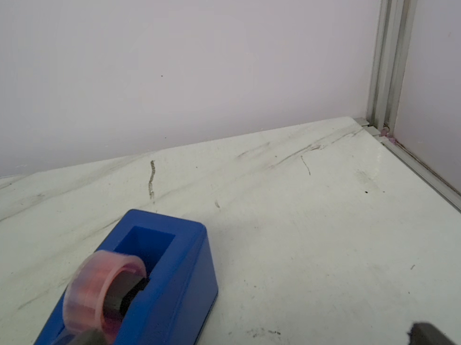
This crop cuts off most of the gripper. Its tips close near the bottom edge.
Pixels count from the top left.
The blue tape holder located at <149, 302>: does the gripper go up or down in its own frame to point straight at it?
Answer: down
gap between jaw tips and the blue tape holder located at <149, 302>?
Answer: 8.3 cm
